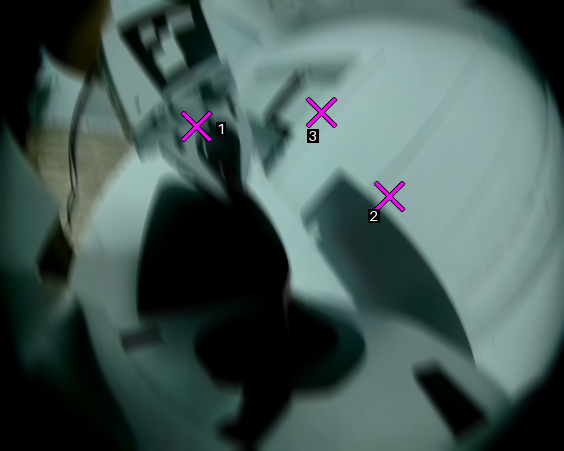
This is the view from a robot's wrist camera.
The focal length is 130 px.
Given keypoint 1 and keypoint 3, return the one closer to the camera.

Keypoint 1 is in front.

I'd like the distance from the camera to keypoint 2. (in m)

Around 0.421 metres.

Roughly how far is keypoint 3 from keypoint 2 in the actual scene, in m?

Looks like 0.589 metres.

